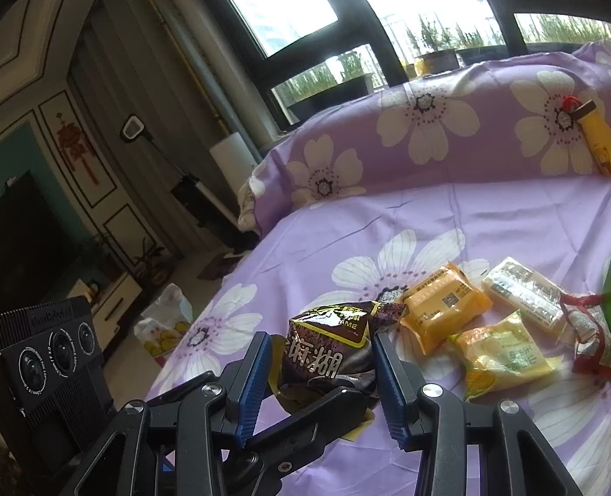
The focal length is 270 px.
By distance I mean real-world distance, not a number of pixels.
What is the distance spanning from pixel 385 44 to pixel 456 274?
3.717 feet

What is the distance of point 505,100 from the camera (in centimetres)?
36.2

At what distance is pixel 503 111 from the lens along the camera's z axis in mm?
374

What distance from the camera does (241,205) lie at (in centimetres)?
80.6

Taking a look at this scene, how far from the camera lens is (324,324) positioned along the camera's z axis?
0.371 feet

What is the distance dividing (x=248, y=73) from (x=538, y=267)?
1516 mm

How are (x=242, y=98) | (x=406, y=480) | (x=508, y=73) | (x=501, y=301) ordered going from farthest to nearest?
1. (x=242, y=98)
2. (x=508, y=73)
3. (x=501, y=301)
4. (x=406, y=480)

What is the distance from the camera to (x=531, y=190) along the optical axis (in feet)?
1.07

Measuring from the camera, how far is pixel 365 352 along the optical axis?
0.344 feet

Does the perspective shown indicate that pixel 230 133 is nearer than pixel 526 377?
No

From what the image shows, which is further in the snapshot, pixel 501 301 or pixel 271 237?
pixel 271 237

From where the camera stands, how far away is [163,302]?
3.089 ft

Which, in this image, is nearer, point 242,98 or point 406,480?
point 406,480

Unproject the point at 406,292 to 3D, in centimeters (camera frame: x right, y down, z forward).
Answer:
(10.8, 4.7, 27.3)

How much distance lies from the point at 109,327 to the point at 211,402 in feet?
7.12

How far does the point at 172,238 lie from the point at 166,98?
1346mm

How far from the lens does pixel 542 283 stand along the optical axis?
0.637 ft

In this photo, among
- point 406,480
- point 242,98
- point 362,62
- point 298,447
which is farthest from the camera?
point 242,98

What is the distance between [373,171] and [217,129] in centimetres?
102.4

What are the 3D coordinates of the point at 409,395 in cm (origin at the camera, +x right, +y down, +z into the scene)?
(3.3, 4.7, 7.3)

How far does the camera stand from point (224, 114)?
3.951 feet

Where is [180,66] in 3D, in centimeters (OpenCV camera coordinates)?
(-67.9, -98.9, 110.1)

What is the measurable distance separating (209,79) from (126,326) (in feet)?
5.91
